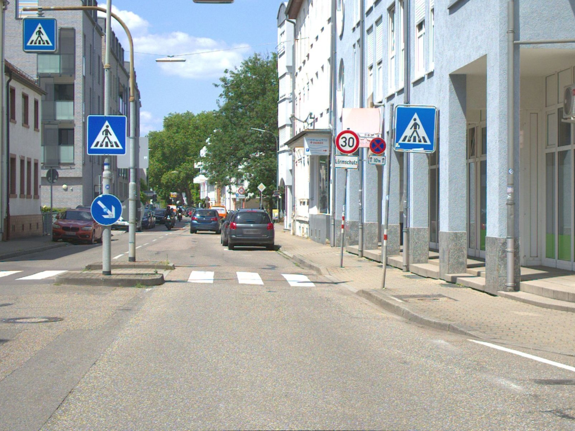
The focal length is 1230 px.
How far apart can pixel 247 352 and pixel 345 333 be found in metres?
2.75

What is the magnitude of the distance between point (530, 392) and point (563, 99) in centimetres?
1357

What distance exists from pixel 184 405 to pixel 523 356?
4.96 meters

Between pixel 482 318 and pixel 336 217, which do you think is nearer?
pixel 482 318

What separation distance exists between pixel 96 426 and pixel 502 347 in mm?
6706

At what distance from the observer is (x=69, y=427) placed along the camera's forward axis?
339 inches

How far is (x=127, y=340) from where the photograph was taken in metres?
14.1

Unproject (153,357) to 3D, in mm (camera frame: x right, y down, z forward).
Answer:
(-1358, 1428, 12506)

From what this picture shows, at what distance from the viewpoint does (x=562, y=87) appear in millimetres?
23119

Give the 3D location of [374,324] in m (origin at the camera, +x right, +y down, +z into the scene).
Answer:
(1.18, 1.47, 16.63)

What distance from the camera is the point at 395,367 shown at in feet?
39.6

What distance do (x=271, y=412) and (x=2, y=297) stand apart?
1193cm

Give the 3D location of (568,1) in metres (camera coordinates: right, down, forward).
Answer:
(4.45, -3.36, 19.46)

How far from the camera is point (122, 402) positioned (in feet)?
31.9

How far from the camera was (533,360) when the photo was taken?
12836 millimetres

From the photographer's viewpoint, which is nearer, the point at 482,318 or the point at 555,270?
the point at 482,318

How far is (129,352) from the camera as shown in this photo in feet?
42.4

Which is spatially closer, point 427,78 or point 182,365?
point 182,365

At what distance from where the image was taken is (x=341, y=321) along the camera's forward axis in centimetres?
1690

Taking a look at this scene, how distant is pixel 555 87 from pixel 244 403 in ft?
50.7

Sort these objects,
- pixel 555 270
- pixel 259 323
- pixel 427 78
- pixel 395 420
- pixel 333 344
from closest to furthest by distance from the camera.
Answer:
pixel 395 420, pixel 333 344, pixel 259 323, pixel 555 270, pixel 427 78

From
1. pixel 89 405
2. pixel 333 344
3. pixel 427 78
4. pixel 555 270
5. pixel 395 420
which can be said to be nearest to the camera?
pixel 395 420

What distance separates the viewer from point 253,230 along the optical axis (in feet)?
145
